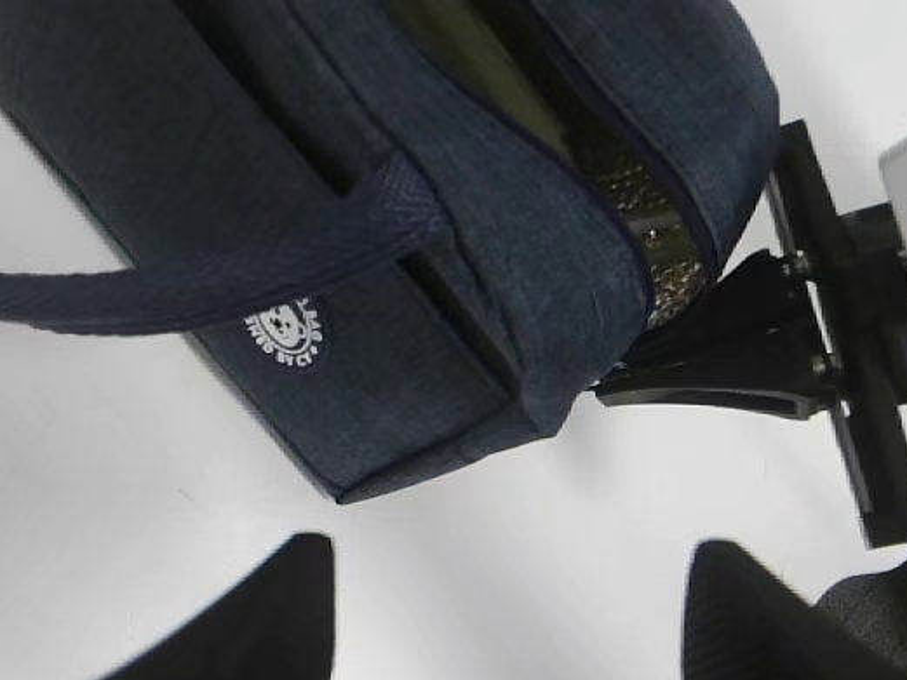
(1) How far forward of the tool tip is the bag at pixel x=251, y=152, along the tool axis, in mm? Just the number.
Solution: 154
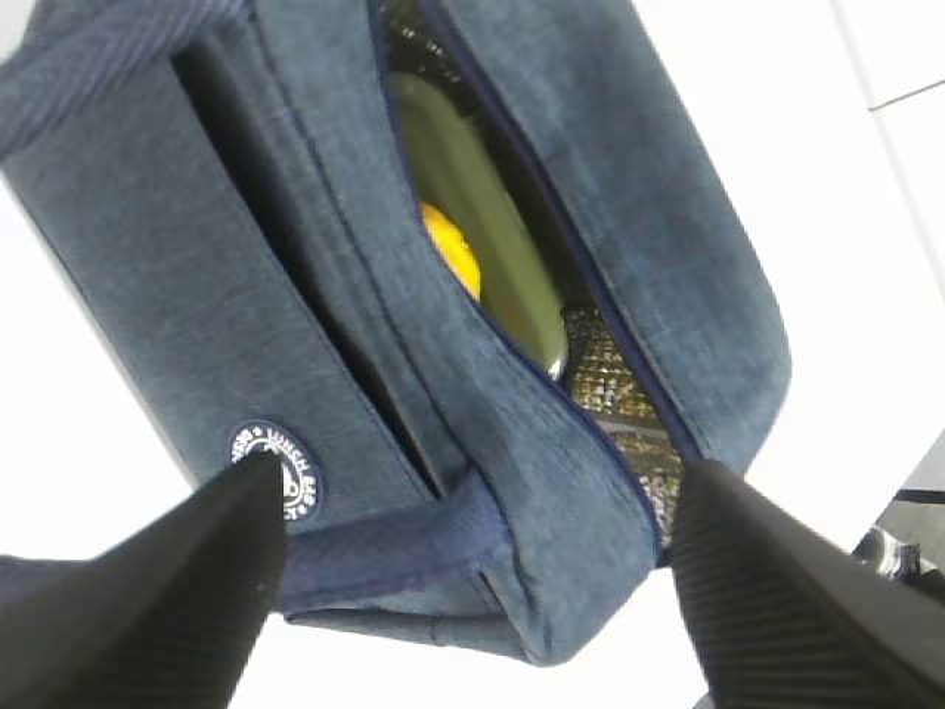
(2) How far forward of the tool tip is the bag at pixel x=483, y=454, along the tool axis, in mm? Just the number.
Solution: 45
